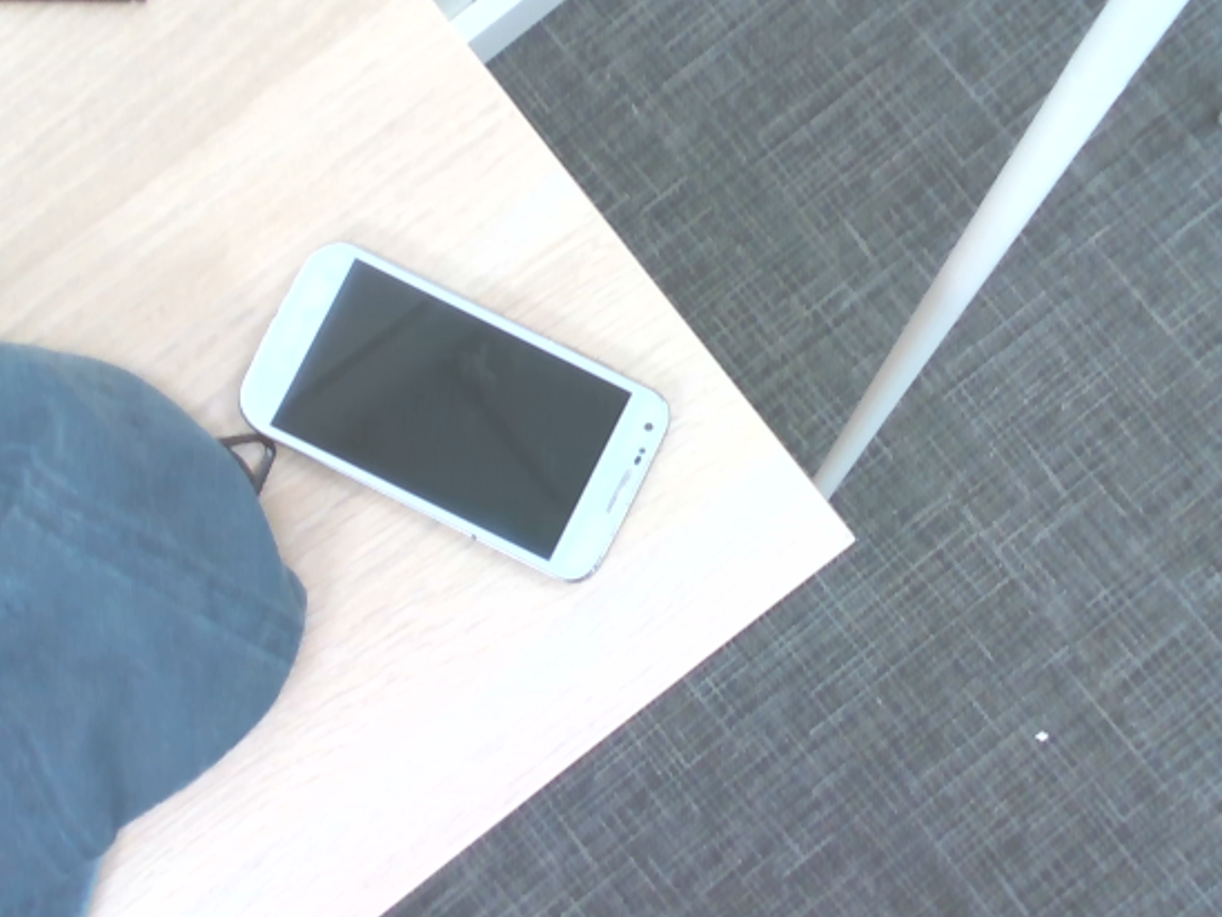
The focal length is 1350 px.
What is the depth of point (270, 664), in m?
0.42
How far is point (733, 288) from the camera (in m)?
1.20
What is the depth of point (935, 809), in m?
1.17
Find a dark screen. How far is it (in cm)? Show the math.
Location: (461, 408)
Opposite edges: (314, 342), (588, 476)
Size in the image = √((588 - 314)² + (476 - 342)²) = 305 px
Real size ≈ 9.8 cm
Depth = focal length · real size / size in the image = 1350 · 9.8 / 305 = 43.4 cm
